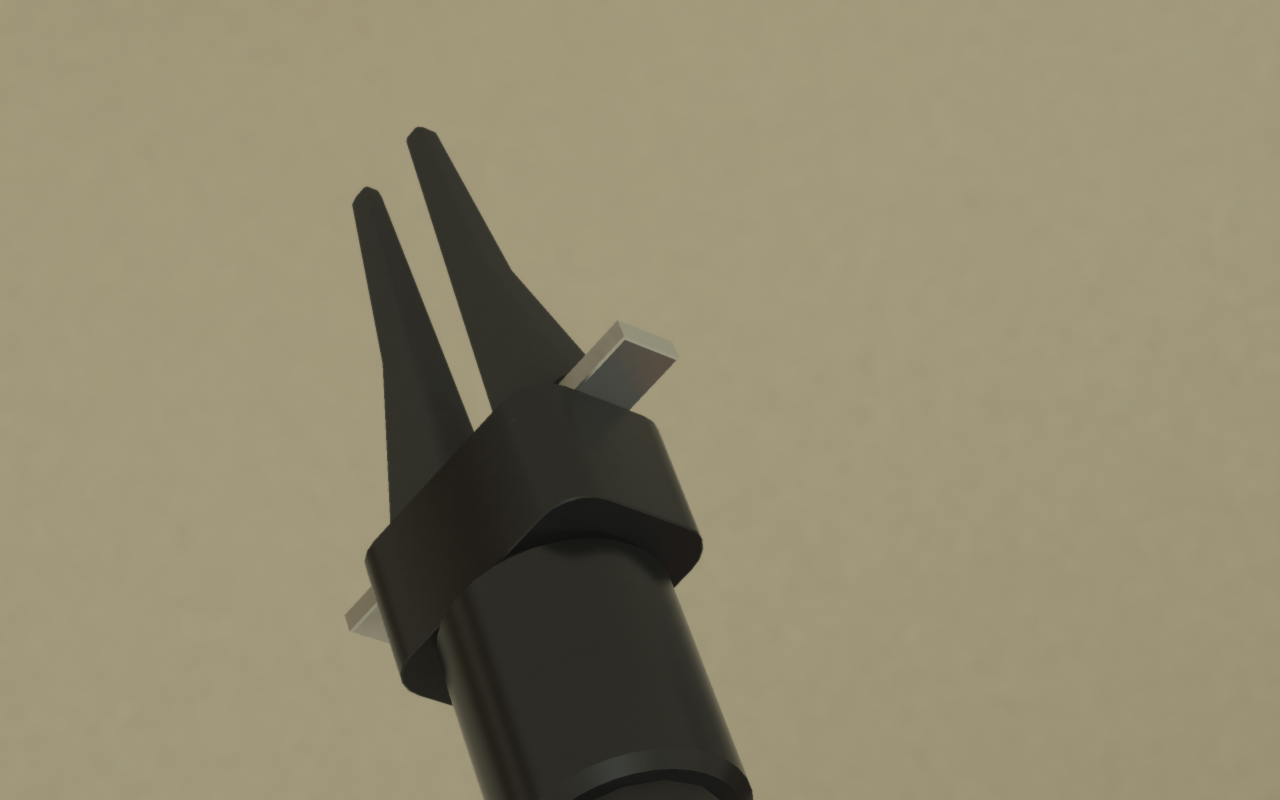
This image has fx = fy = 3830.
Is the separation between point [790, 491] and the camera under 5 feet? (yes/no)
No
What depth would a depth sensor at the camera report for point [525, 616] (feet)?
2.6 feet from the camera.
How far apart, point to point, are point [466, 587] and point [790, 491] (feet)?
It's about 3.8 feet.
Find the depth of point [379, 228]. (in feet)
It's roughly 3.0 feet from the lens.
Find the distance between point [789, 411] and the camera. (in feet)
It's 6.6 feet away.
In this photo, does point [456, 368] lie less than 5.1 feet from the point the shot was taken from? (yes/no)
No
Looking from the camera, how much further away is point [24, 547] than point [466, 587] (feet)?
Roughly 3.5 feet farther from the camera.
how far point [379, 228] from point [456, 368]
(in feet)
Around 3.5 feet.
